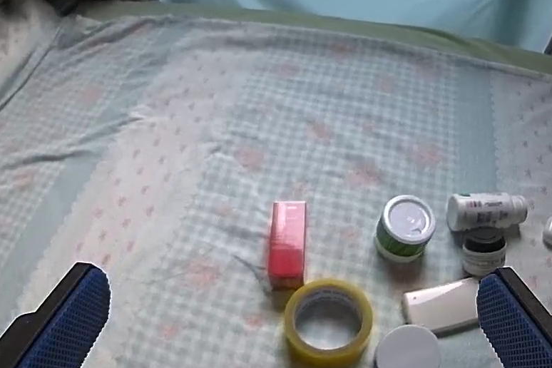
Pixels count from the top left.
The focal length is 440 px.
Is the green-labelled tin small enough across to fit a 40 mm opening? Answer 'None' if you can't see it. no
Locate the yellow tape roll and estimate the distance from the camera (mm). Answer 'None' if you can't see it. column 329, row 330, 469 mm
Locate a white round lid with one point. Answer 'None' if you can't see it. column 408, row 355
